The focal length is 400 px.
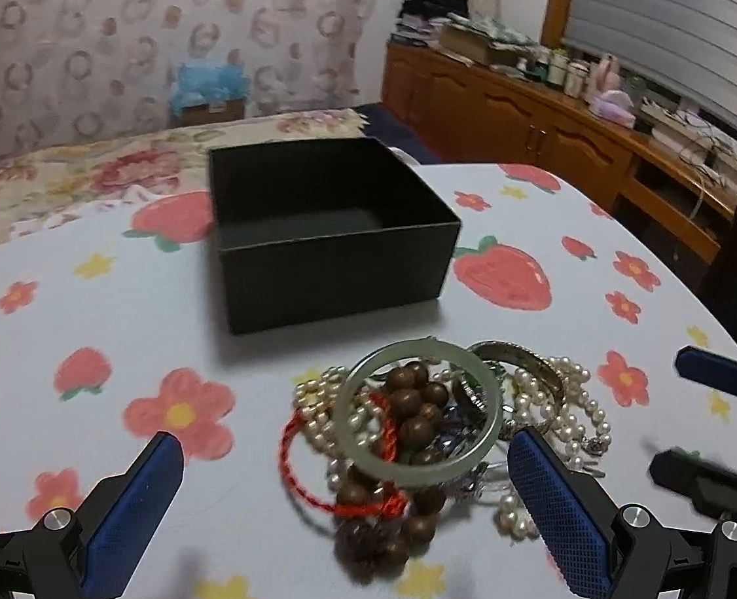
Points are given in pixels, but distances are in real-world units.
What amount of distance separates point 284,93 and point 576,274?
200.4 cm

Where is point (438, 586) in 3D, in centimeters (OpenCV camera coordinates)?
(2.9, 11.1, 12.7)

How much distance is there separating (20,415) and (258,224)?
207mm

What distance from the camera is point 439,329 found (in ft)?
0.757

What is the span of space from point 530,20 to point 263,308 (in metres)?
2.131

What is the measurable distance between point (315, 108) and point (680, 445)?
2187 mm

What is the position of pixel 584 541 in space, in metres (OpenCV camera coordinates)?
(0.045, 0.048, 0.063)

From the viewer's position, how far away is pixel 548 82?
4.919 feet

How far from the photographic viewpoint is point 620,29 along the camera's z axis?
120.1cm

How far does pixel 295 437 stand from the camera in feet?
0.553

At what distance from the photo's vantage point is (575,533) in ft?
0.219

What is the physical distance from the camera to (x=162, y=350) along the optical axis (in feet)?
0.632

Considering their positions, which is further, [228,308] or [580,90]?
[580,90]

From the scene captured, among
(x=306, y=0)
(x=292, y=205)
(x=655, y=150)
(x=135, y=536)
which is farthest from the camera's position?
(x=306, y=0)

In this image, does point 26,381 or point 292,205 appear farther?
point 292,205

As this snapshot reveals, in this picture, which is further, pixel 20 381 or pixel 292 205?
pixel 292 205

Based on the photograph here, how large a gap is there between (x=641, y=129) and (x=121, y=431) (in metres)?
1.745

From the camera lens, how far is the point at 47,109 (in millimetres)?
1298

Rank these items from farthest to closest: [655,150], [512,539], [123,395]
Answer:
[655,150]
[123,395]
[512,539]

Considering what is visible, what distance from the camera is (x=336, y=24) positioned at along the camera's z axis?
5.677ft

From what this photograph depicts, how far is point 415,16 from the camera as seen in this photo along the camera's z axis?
5.750 ft

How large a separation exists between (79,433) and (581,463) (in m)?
0.247

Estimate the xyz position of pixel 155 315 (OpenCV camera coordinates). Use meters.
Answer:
(-0.123, 0.008, 0.209)
